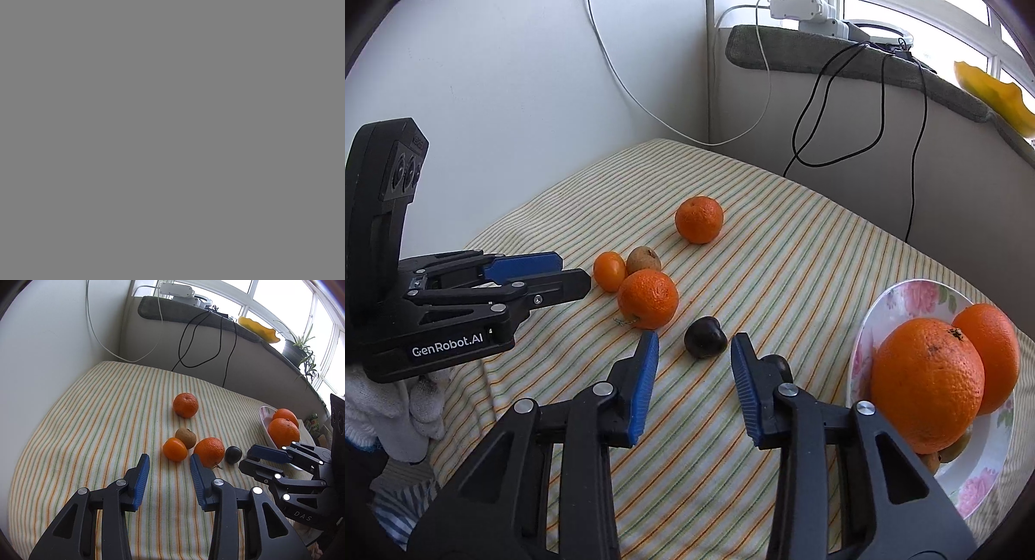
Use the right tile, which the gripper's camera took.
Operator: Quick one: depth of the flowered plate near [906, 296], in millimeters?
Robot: approx. 135 mm
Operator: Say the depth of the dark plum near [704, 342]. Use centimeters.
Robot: approx. 14.2 cm
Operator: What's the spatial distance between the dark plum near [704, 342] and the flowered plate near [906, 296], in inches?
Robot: approx. 5.4 in
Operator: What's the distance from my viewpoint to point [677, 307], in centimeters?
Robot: approx. 17.6 cm
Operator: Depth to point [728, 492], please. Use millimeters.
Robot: approx. 95 mm
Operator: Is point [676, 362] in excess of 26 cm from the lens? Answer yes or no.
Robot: no
